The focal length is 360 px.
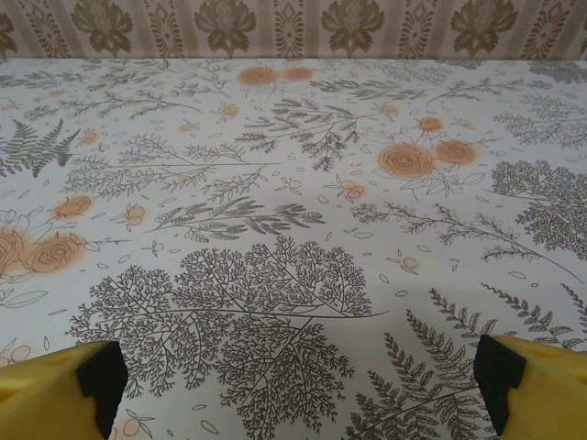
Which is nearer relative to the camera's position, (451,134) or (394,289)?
(394,289)

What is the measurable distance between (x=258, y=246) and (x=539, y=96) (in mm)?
300

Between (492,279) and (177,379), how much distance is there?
0.172m

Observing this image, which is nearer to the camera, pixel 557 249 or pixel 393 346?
pixel 393 346

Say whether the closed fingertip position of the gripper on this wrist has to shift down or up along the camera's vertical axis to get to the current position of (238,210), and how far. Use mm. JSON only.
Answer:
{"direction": "up", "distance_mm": 42}

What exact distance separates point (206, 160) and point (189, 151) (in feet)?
0.063

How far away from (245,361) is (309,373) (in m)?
0.031

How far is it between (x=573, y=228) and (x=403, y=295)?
0.124m

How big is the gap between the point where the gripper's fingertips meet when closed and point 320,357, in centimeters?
8.3

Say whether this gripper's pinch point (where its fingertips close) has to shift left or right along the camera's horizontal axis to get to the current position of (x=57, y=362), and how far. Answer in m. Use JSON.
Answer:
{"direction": "left", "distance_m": 0.054}

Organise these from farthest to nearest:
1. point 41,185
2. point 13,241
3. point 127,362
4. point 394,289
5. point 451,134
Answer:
1. point 451,134
2. point 41,185
3. point 13,241
4. point 394,289
5. point 127,362

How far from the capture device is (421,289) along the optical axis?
194 millimetres

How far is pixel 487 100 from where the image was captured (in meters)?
0.322

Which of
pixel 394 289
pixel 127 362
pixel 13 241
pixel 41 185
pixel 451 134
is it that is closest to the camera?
pixel 127 362

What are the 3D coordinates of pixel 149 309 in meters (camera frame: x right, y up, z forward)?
(-0.077, -0.047, 0.188)

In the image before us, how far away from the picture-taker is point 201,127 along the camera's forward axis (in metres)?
0.300

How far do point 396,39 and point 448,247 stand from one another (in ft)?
0.970

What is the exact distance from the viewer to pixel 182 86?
348 millimetres

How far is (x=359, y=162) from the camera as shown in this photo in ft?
0.873

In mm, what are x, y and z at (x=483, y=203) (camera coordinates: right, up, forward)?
(124, 11, 236)

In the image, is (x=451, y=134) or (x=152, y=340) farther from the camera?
(x=451, y=134)

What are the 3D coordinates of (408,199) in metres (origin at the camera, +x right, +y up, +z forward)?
(0.075, 0.014, 0.240)

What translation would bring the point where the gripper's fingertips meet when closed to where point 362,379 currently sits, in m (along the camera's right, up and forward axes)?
(0.029, -0.037, 0.070)

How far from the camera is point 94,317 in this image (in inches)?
7.30

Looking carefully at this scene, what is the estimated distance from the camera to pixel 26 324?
0.184 metres

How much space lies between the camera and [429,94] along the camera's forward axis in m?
0.330

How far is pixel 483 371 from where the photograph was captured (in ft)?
0.298
